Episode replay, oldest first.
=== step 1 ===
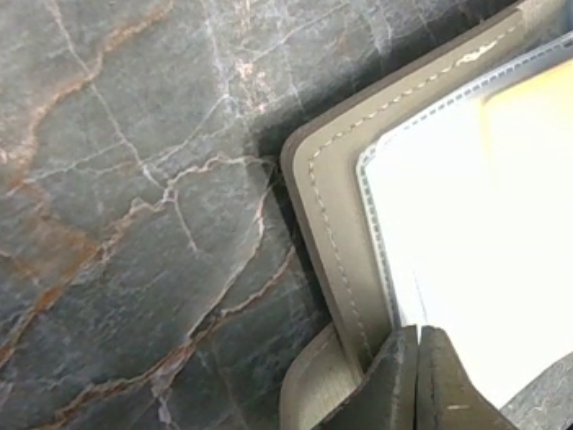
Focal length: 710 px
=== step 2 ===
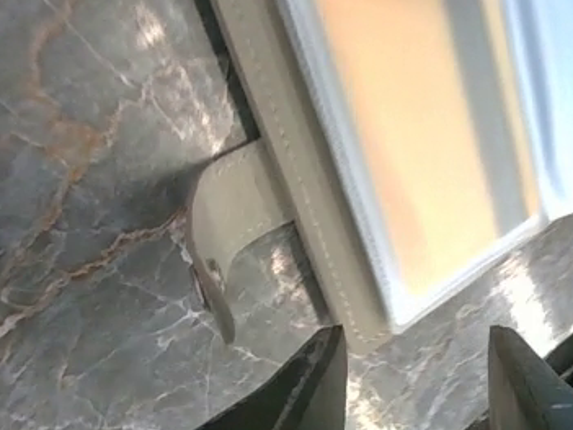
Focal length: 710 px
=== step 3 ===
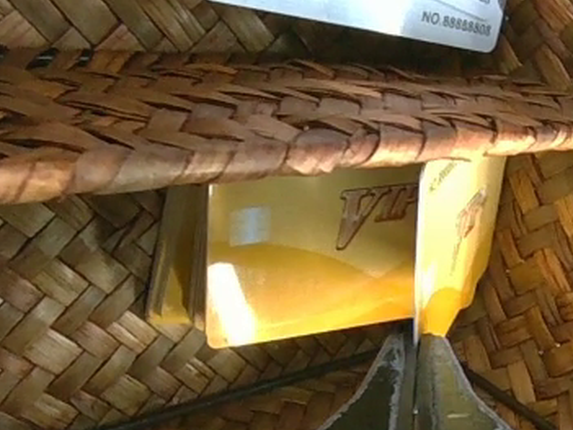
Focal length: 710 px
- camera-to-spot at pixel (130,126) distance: 109 millimeters
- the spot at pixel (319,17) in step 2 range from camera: 161 millimeters
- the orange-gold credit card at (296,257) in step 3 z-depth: 171 millimeters
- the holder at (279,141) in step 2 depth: 169 millimeters
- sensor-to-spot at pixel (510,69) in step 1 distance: 136 millimeters
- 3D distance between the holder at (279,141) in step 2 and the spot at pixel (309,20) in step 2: 28 millimeters
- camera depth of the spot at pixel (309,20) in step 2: 160 millimeters
